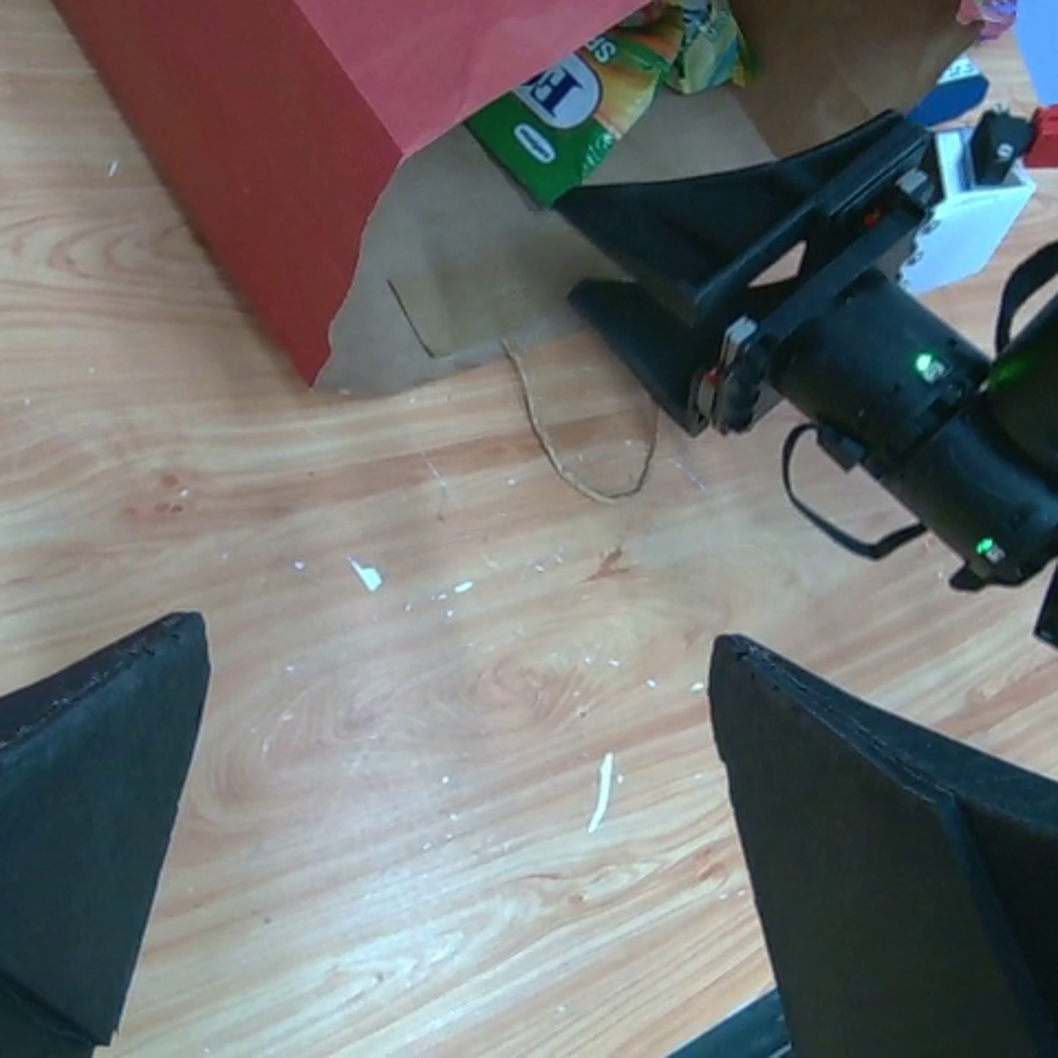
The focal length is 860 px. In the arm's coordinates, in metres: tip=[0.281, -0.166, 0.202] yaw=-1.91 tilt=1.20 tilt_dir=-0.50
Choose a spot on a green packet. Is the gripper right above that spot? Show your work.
Green packet: pixel (560, 122)
Spot straight below the gripper: (254, 721)
Gap right in the picture ≈ 0.113 m
Gap up in the picture ≈ 0.289 m
Picture right, in the arm's axes = (cos(yaw), sin(yaw)) = (cos(-1.91), sin(-1.91)) = (-0.333, -0.943)
Picture up, in the arm's axes = (-sin(yaw), cos(yaw)) = (0.943, -0.333)
Move = gap right * picture right + gap up * picture up = 0.113 * (-0.333, -0.943) + 0.289 * (0.943, -0.333) = (0.235, -0.203) m
New position = tip + move = (0.281, -0.166) + (0.235, -0.203) = (0.516, -0.369) m
Length of the move = sqrt(0.235^2 + (-0.203)^2) = 0.311 m
Lined up (within 0.02 m)? 0.311 >= 0.02, so no
